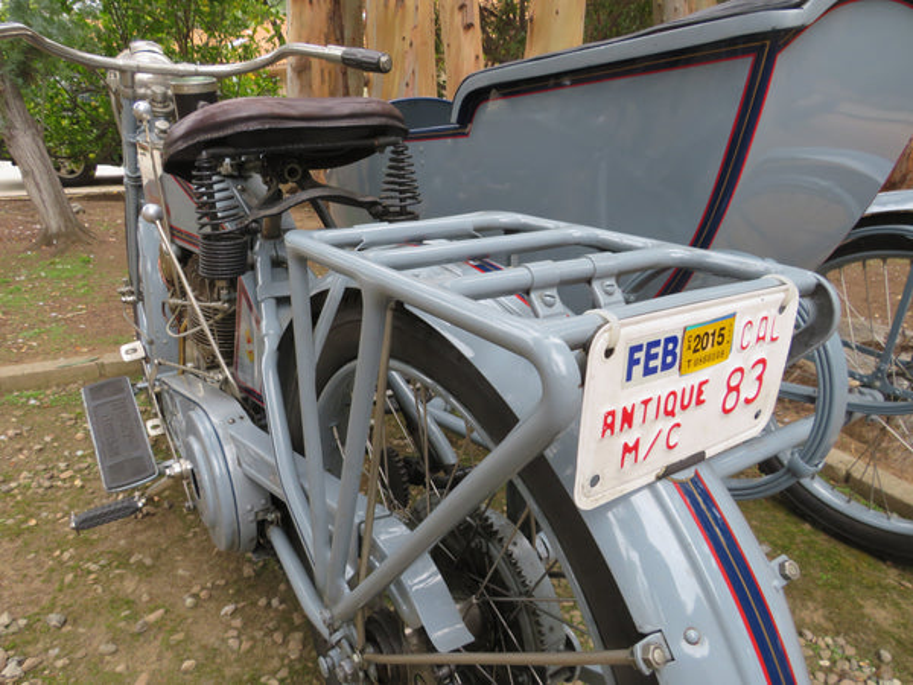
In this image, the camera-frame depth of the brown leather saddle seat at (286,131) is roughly 0.808 metres.
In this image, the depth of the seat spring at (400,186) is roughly 0.905 metres.
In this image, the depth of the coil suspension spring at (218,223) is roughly 0.877 metres.
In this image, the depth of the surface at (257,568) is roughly 1.098 metres.
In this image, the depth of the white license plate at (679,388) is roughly 0.523 metres.
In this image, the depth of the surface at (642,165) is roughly 0.995 metres.
